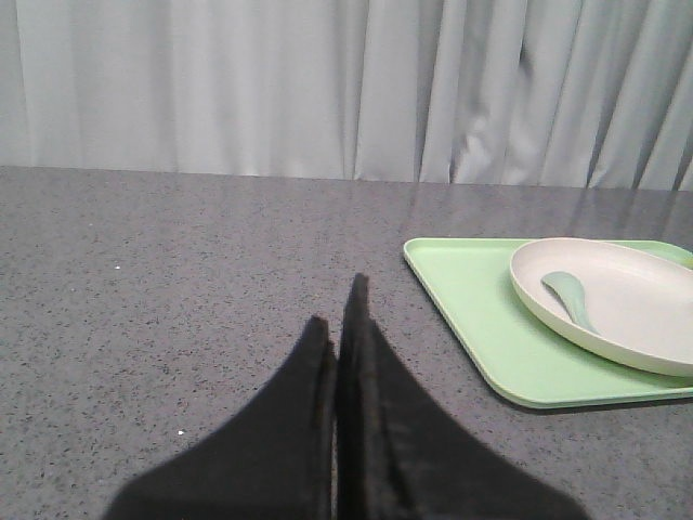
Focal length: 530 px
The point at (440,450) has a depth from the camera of sixty-seven millimetres.
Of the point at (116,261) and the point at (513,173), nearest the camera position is the point at (116,261).
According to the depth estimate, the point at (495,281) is five hundred sixty-six millimetres from the camera.
